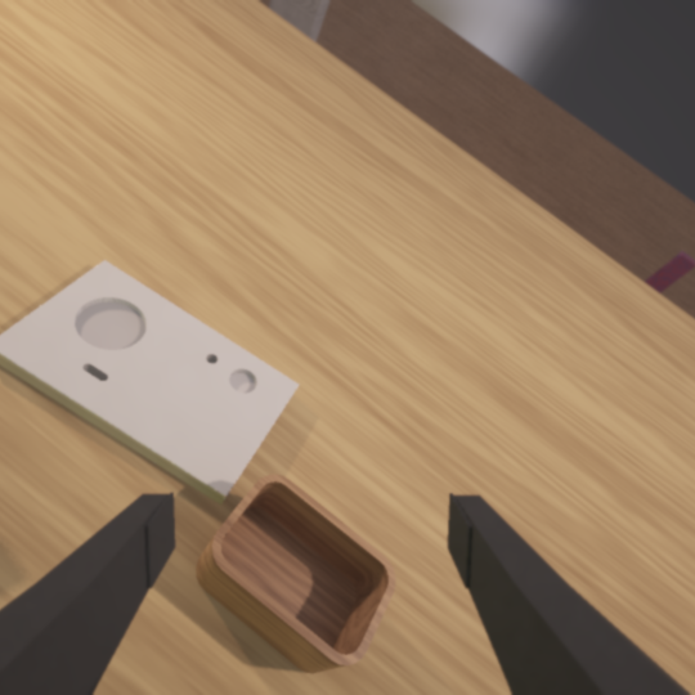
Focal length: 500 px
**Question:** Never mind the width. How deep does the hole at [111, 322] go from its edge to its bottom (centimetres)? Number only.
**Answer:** 0.5

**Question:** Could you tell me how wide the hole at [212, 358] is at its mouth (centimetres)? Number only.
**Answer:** 0.8

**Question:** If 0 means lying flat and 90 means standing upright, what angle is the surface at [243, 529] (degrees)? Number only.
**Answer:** 0

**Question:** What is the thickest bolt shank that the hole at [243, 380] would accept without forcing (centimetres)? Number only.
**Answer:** 1.9

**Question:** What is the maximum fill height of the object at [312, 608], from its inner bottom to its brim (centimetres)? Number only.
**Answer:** 4.1

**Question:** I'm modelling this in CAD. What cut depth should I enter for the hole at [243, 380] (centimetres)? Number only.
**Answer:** 0.5

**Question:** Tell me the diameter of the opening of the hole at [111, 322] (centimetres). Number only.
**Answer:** 4.1

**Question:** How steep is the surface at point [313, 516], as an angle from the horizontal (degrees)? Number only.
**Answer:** 89

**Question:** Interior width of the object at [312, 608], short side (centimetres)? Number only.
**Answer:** 4.8

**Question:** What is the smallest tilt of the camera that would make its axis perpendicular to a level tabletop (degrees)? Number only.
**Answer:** 43

